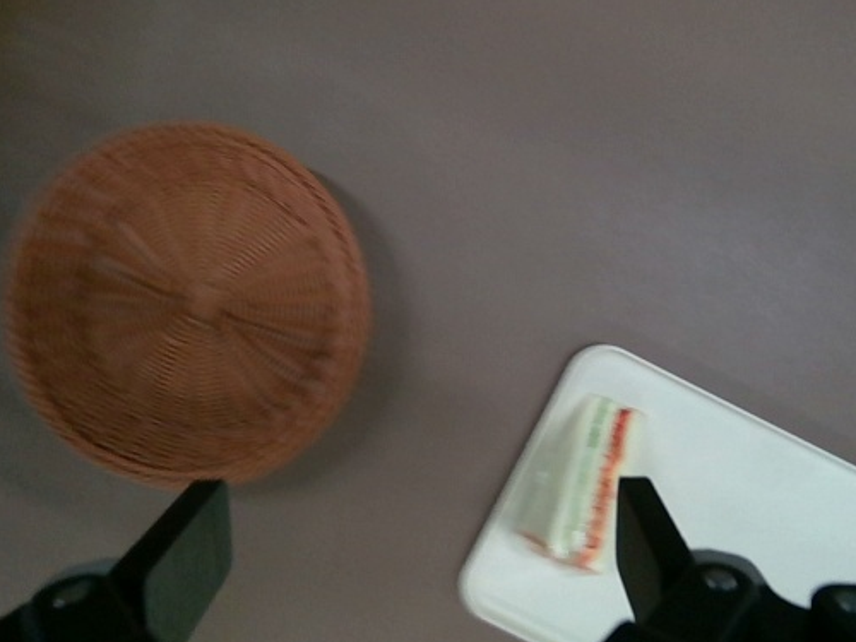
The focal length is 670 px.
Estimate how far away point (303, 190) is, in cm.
53.0
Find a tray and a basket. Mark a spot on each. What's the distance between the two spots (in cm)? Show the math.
Tray: at (779, 529), depth ≈ 57.0 cm
Basket: at (187, 300), depth ≈ 56.7 cm
Offset in the image plane ≈ 54.7 cm
Depth offset = 57.0 - 56.7 = 0.3 cm
Straight-line distance = √(offset in the image plane² + depth offset²) = √(54.7² + 0.3²) = 54.7 cm
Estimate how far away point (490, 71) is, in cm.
57.3
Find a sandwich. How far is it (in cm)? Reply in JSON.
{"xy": [581, 480], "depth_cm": 57.3}
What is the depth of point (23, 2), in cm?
58.1
